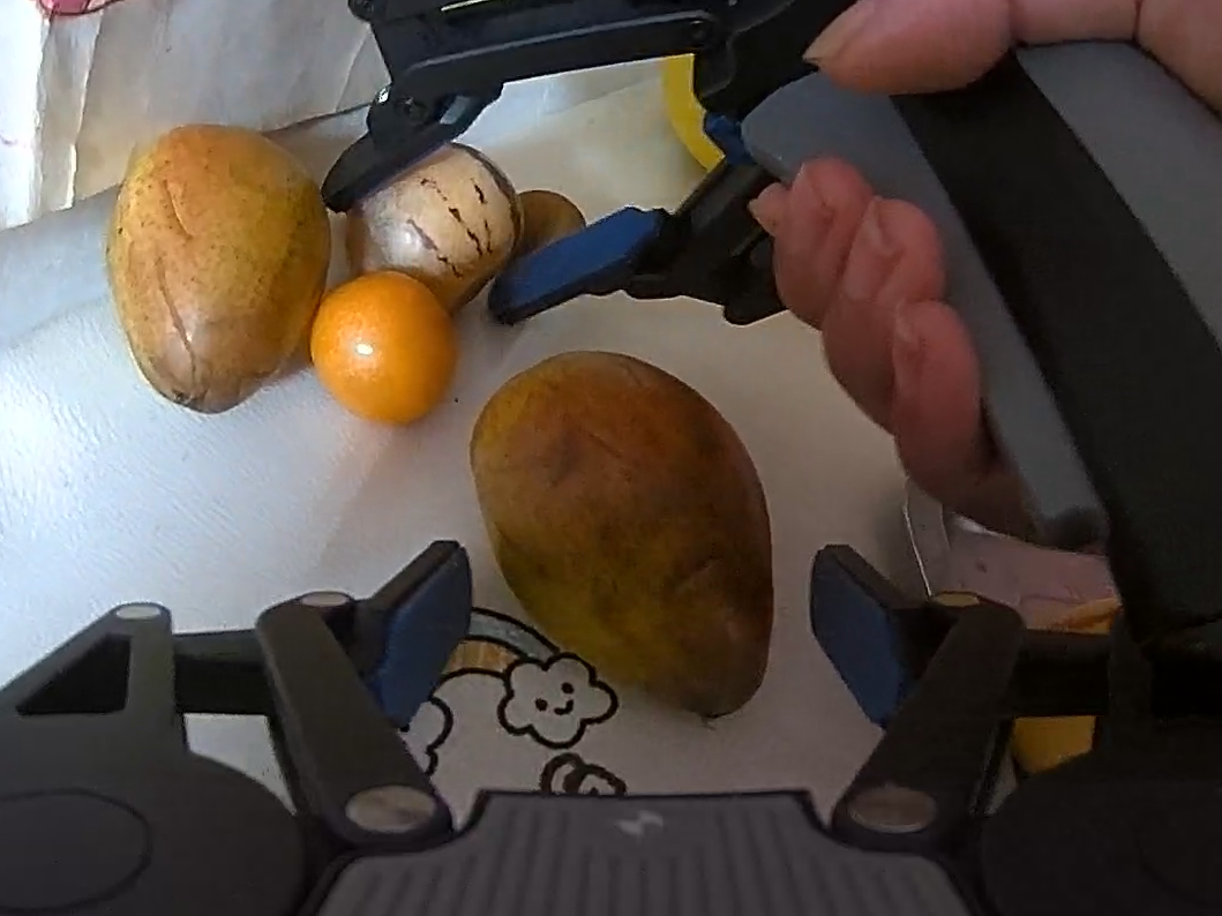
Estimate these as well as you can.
Question: How wide must the gripper open to fit around the mango?
Answer: 0.049 m or so.

Question: Give me the range from the camera to the mango.
Answer: Close to 0.138 m.

